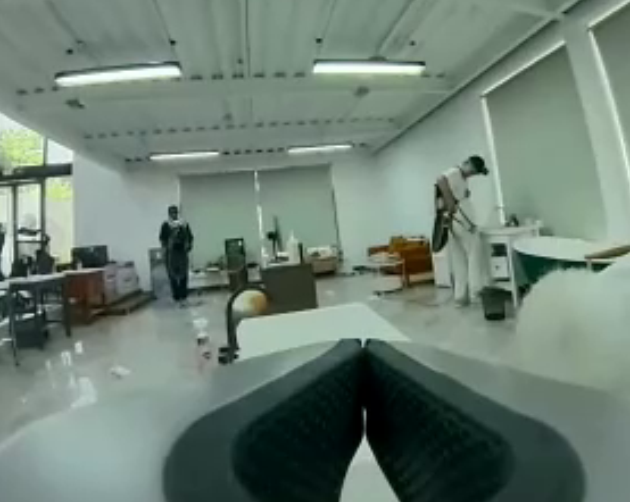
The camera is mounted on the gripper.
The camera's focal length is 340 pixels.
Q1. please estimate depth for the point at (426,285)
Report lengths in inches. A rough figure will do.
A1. Approx. 208 inches

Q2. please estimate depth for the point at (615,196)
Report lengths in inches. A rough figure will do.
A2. Approx. 94 inches

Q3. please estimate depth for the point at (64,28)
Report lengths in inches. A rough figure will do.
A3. Approx. 89 inches

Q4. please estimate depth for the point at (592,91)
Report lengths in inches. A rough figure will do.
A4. Approx. 90 inches

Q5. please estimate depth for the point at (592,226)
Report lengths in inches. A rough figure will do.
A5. Approx. 109 inches

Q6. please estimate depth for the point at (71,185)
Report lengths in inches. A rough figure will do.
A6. Approx. 219 inches

